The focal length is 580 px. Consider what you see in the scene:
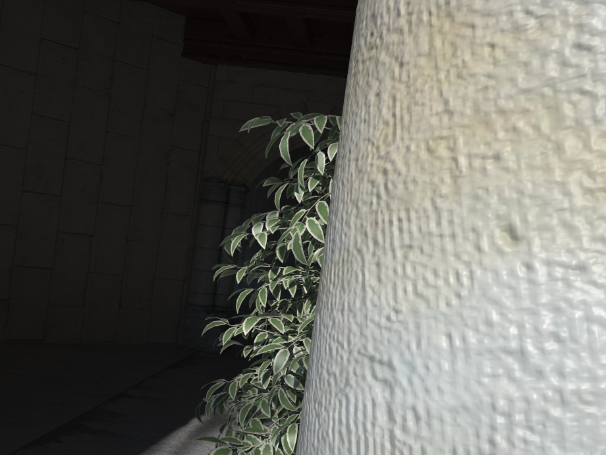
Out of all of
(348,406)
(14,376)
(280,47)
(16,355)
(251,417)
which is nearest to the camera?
(348,406)

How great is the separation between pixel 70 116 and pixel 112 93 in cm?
46

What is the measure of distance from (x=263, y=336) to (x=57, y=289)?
4521mm

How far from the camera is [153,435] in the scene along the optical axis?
3.34m

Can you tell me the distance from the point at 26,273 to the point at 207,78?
103 inches

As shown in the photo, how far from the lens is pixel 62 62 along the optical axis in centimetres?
535

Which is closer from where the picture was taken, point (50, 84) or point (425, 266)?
point (425, 266)

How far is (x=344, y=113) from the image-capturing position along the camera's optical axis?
274 mm

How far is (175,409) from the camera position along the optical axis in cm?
388

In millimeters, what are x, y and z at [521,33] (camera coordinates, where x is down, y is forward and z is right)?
(-60, 183, 67)

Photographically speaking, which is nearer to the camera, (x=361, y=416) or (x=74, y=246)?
(x=361, y=416)

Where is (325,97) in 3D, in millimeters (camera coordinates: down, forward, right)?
(-1306, 5952, 229)

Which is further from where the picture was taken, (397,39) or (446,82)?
(397,39)

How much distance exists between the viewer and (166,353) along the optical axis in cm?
559

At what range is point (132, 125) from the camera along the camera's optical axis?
18.8 ft

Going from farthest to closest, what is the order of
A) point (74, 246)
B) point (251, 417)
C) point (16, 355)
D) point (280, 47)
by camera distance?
point (280, 47)
point (74, 246)
point (16, 355)
point (251, 417)

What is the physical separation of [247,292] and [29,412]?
109 inches

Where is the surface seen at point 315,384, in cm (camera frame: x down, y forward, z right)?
(7, 25, 1)

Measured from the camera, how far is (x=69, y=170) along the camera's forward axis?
5.42m

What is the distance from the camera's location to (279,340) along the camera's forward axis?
1294mm

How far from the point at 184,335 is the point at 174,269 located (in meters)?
0.69

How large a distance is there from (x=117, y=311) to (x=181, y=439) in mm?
2684

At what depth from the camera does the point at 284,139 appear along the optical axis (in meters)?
1.22
